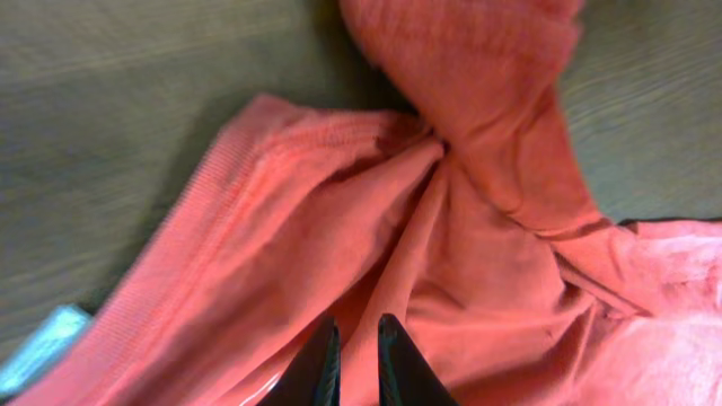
Measured only along the gripper's pointing direction, how far away from the fingertips is the grey garment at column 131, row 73? Measure in millimetres. Leave out the unit.
81
Whether the grey garment is to the gripper's right.
no
tell me up or down in the wrist image to point at the grey garment
up
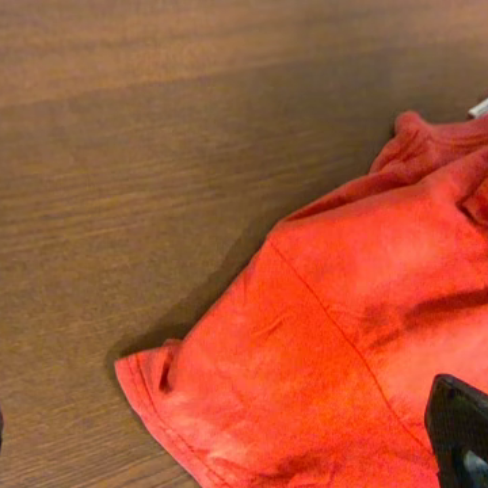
Measured only along the gripper's pointing direction, how far away from the fingertips is the T-shirt at column 461, row 269? Measure in millimetres. Leave out the unit.
187
Whether the T-shirt at column 461, row 269 is to the gripper's right.
yes
